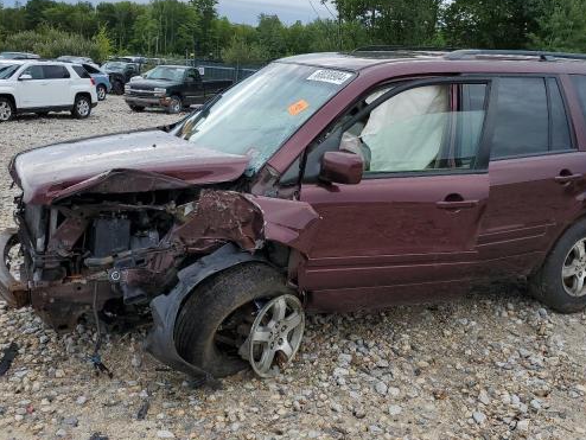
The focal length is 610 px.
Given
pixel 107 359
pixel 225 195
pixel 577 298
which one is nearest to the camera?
pixel 225 195

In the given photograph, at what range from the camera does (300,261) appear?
3521 mm

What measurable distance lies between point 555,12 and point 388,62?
31.8 metres

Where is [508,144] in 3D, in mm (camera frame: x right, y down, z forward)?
(1460, -515, 4092)

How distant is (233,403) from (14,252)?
8.36 ft

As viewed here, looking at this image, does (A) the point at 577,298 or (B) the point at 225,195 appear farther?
(A) the point at 577,298

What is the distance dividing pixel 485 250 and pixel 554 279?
90 centimetres

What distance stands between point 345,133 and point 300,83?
644 millimetres

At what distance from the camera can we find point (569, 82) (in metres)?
4.45

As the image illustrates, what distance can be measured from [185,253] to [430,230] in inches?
59.0

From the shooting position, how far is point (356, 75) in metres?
3.70

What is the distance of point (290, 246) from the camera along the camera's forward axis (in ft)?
11.1

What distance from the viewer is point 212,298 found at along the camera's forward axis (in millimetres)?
3279

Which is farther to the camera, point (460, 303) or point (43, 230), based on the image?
point (460, 303)

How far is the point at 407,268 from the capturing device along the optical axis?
3.82m

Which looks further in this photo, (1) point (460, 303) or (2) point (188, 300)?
(1) point (460, 303)

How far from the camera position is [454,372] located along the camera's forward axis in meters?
3.87

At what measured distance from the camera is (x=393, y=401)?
3528 mm

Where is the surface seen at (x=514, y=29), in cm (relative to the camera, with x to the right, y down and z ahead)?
(1351, -1166, 3673)

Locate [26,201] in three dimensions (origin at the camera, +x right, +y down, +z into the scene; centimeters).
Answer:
(-134, -10, 315)

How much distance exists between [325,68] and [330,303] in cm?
154

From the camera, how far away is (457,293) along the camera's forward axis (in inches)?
163

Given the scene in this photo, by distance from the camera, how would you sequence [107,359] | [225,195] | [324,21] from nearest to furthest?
[225,195], [107,359], [324,21]
